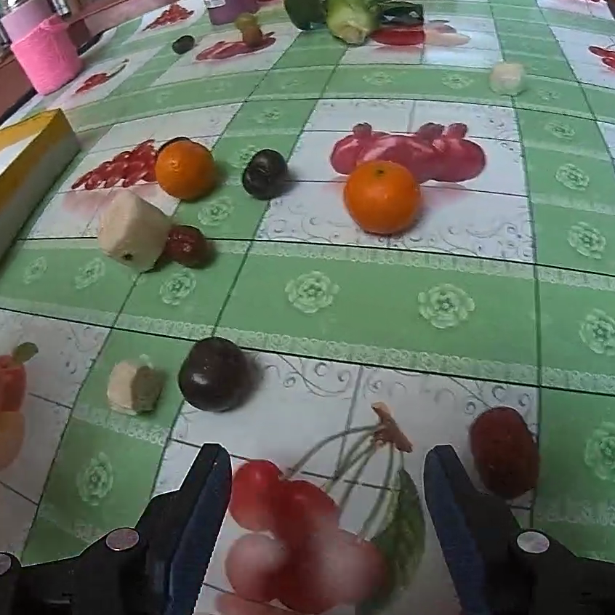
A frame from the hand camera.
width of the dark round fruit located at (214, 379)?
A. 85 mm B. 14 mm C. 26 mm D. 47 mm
C
